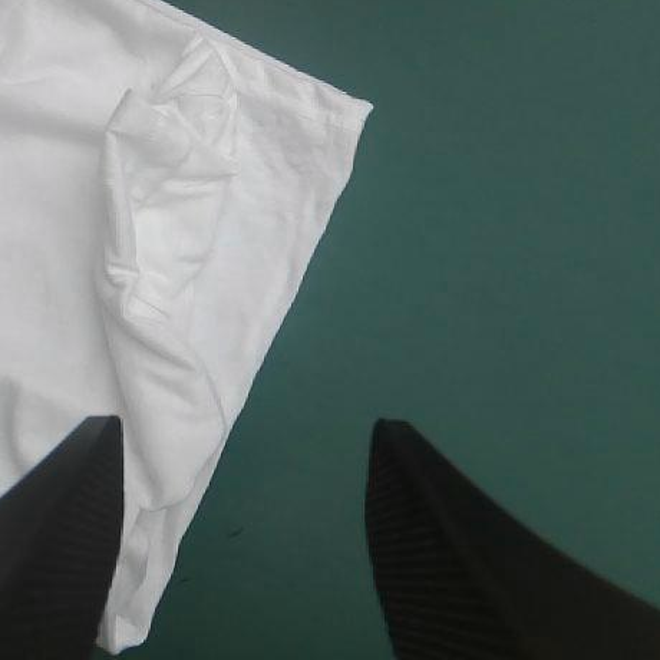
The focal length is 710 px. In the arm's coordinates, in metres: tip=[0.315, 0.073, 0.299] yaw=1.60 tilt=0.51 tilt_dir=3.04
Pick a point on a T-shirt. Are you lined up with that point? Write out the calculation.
T-shirt: at (60, 194)
Going straight down, the gripper lands at: (208, 417)
Gap right in the picture ≈ -0.072 m
Gap up in the picture ≈ 0.102 m
Picture right, in the arm's axes = (cos(yaw), sin(yaw)) = (cos(1.60), sin(1.60)) = (-0.029, 1.000)
Picture up, in the arm's axes = (-sin(yaw), cos(yaw)) = (-1.000, -0.029)
Move = gap right × picture right + gap up × picture up = -0.072 × (-0.029, 1.000) + 0.102 × (-1.000, -0.029) = (-0.100, -0.075) m
Goal = tip + move = (0.315, 0.073) + (-0.100, -0.075) = (0.215, -0.002) m
Length of the move = √((-0.100)² + (-0.075)²) = 0.125 m
Lined up (within 0.02 m)? 0.125 ≥ 0.02, so no
